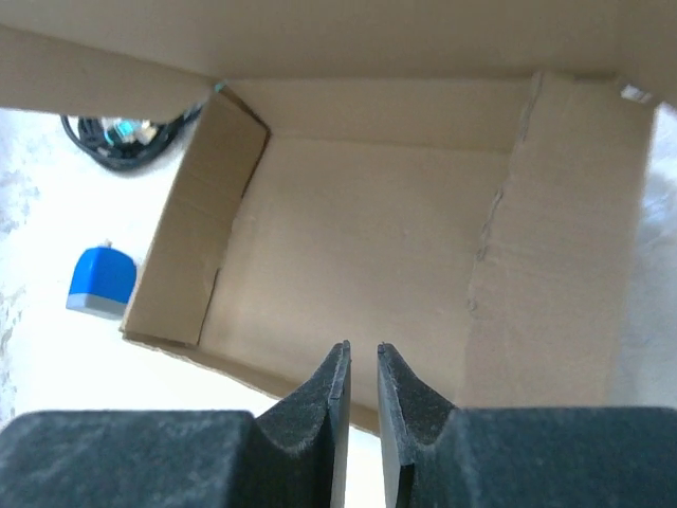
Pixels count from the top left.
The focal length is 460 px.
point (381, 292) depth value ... 29.8 centimetres
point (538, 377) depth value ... 17.7 centimetres
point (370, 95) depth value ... 27.7 centimetres
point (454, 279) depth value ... 28.0 centimetres
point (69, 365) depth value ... 39.5 centimetres
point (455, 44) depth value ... 19.8 centimetres
